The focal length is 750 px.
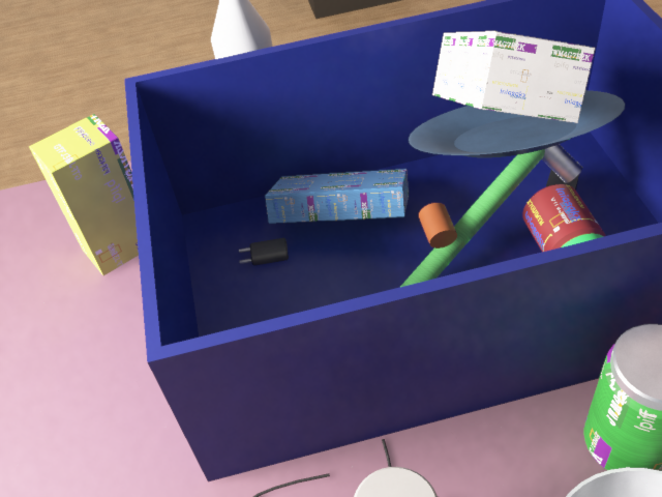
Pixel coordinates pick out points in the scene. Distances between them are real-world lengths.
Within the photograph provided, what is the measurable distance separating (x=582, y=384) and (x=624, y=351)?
0.504 feet

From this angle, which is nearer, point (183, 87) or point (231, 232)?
point (183, 87)

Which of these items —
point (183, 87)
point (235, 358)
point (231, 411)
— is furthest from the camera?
point (183, 87)

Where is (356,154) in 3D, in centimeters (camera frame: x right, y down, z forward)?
(3.4, -12.6, 100.6)

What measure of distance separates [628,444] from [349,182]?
438 millimetres

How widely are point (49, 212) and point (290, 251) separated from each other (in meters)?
0.36

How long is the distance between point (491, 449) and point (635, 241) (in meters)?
0.26

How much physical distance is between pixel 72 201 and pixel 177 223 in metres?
0.13

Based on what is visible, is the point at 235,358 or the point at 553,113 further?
the point at 553,113

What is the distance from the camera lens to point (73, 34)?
2.71 metres

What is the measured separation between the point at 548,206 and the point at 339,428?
35.7 centimetres

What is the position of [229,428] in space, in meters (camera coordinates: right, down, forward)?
(-0.094, 0.166, 0.690)

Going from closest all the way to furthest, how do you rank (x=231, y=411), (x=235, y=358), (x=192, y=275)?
1. (x=235, y=358)
2. (x=231, y=411)
3. (x=192, y=275)

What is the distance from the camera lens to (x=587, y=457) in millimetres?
734

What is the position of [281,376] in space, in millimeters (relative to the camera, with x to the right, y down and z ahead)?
(-43, 111, 649)

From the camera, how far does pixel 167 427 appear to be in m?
0.80

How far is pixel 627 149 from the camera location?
953mm

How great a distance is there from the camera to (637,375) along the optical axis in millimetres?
627

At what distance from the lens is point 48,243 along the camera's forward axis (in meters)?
1.00

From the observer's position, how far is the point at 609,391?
2.129 feet

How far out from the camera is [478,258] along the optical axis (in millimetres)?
911

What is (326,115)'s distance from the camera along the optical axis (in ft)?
3.10

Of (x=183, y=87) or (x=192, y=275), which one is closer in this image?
(x=183, y=87)
